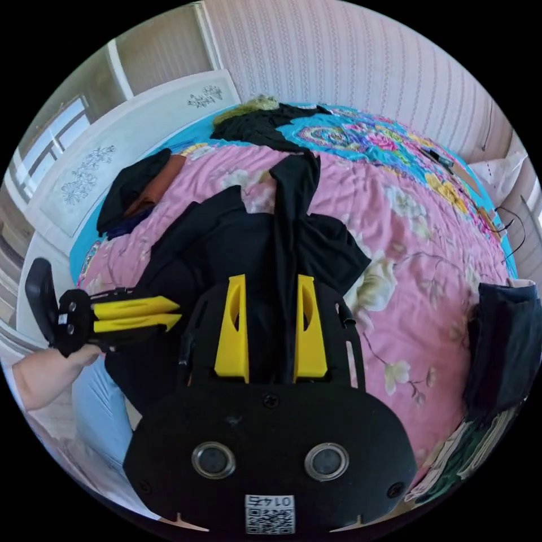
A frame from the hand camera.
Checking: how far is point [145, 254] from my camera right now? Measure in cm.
31.6
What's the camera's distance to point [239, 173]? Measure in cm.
38.2
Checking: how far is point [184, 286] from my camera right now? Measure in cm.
24.9
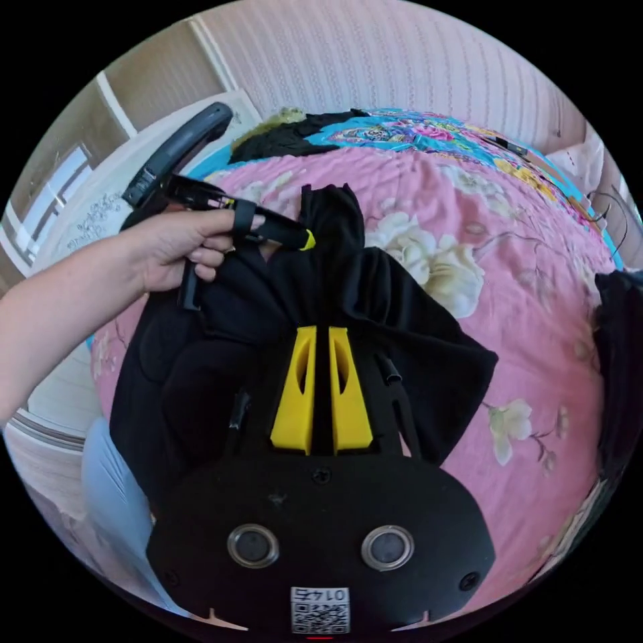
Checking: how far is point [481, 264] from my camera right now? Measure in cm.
15.7
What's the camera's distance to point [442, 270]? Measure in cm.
16.8
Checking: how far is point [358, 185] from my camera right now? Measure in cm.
25.1
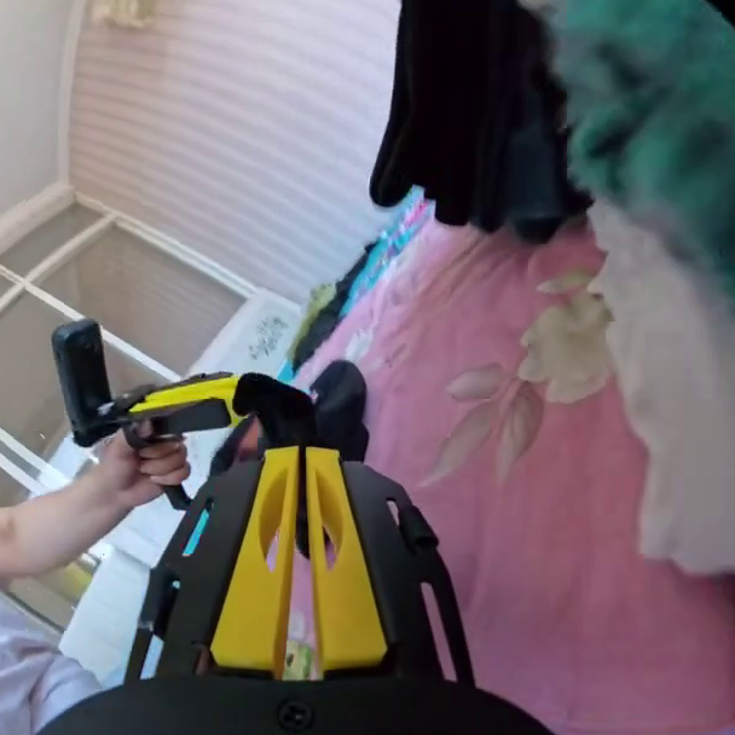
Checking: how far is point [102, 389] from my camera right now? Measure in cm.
23.9
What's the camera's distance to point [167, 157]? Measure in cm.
172.9
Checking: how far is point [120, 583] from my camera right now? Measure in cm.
121.9
